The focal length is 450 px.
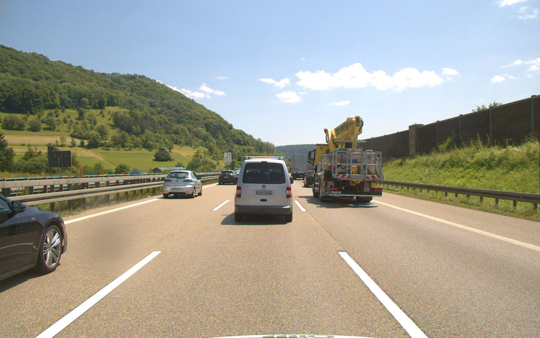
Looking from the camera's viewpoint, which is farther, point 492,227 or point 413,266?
point 492,227

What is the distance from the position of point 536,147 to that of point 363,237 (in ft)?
59.3

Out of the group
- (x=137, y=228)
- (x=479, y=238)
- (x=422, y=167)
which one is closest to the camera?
(x=479, y=238)

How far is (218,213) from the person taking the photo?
616 inches

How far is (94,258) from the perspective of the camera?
7761mm

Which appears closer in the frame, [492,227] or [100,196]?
[492,227]

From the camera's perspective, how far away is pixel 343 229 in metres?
11.7

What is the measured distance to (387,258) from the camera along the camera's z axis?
780 centimetres

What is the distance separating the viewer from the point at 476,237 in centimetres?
1027

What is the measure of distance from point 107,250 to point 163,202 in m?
12.6

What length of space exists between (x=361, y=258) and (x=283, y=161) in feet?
18.2

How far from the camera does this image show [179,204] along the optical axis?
65.3 feet

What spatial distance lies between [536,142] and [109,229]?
22.3 meters

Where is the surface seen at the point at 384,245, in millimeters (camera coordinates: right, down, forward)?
(2245, 1542, 9301)

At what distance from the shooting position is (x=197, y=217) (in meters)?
14.6

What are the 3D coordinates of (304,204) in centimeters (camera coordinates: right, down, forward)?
(134, 162, 2005)

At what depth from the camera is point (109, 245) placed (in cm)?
904

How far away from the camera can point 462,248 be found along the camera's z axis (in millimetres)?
8874

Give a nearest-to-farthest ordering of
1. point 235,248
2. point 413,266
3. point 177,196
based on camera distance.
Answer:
point 413,266, point 235,248, point 177,196

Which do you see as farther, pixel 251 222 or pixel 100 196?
pixel 100 196

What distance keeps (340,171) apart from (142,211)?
884 centimetres

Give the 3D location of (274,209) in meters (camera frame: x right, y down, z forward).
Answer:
(-0.01, 1.15, 12.69)

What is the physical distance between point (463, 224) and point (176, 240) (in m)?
8.04
